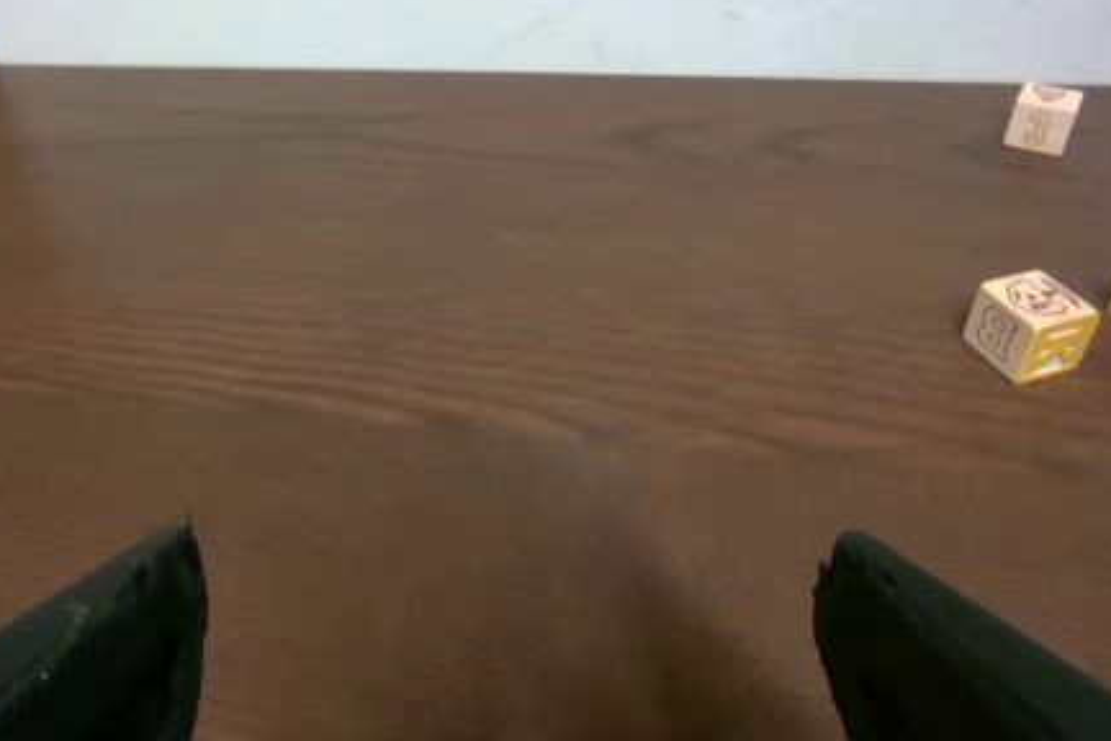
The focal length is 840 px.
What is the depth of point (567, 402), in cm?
33.0
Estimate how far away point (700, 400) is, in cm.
32.7
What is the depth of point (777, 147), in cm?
49.1
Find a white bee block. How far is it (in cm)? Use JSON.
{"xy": [1047, 106], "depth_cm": 45.6}
